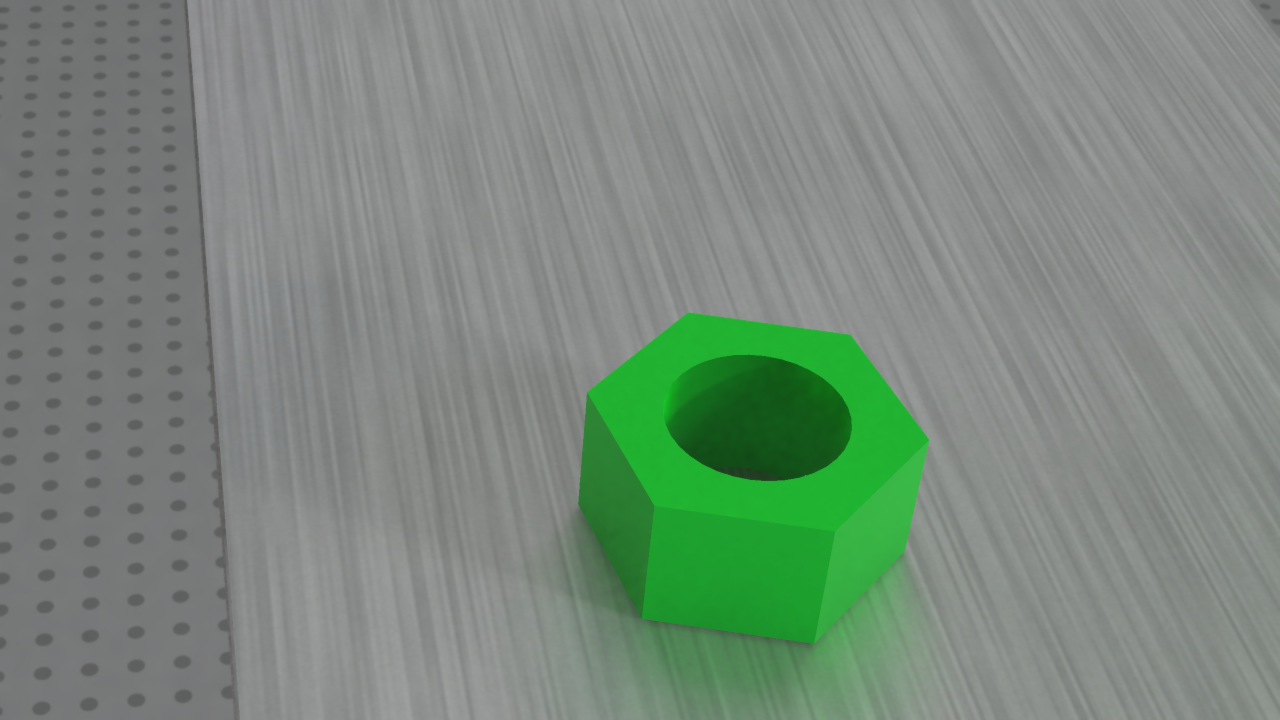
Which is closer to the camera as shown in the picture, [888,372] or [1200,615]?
[1200,615]

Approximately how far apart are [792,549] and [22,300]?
2178 mm

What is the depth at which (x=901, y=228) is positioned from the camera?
1.130 feet

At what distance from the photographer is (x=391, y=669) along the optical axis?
26.5 cm

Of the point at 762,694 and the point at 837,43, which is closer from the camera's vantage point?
the point at 762,694

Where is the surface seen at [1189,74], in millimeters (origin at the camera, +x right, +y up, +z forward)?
(99, 52, 387)

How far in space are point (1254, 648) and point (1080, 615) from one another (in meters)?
0.023

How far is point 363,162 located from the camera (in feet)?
1.138

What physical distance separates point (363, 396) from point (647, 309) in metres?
0.047

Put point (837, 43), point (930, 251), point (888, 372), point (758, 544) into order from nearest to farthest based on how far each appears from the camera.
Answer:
1. point (758, 544)
2. point (888, 372)
3. point (930, 251)
4. point (837, 43)

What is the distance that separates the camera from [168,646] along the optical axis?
1.966m

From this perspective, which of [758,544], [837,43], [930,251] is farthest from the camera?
[837,43]

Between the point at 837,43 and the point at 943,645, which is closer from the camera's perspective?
the point at 943,645

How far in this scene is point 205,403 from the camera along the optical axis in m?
2.223

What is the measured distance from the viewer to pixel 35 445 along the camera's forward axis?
7.072ft

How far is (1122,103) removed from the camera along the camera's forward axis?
1.241 ft

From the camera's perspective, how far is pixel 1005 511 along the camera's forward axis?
29.5 cm

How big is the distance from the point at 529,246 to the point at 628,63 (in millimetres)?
57

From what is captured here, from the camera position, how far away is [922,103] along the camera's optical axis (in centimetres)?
37.3

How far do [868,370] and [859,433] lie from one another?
0.013 metres

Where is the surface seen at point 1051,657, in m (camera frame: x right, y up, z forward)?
(0.053, -0.038, 0.275)

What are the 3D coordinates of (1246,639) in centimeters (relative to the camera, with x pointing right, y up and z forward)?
(7.9, -3.7, 28.0)
